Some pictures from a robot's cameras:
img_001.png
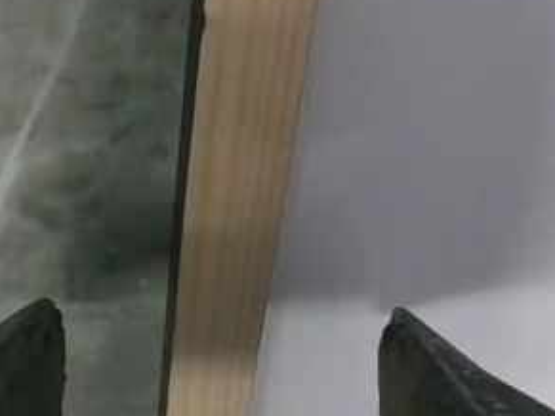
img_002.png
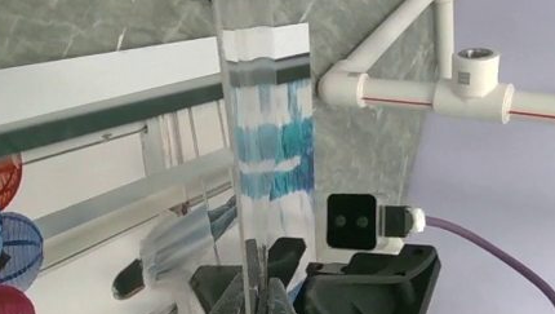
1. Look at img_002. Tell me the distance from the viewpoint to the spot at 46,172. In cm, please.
30.8
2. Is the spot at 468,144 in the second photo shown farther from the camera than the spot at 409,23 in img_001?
yep
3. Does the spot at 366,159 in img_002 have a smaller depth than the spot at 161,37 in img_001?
nope
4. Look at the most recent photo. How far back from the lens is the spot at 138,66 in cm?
36.0
